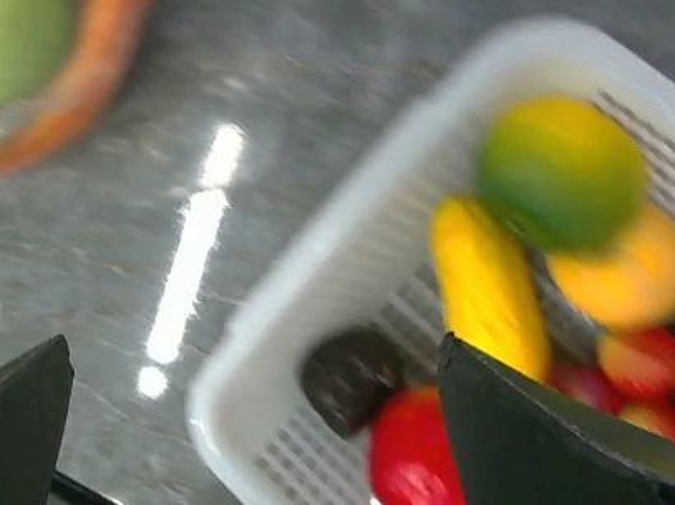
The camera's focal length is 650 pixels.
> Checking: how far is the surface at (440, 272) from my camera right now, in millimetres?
351
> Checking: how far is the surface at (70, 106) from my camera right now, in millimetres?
366
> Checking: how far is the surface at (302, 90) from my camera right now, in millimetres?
401
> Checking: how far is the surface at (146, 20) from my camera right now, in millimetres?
415
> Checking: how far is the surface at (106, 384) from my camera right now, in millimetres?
448
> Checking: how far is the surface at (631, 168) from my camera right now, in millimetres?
288
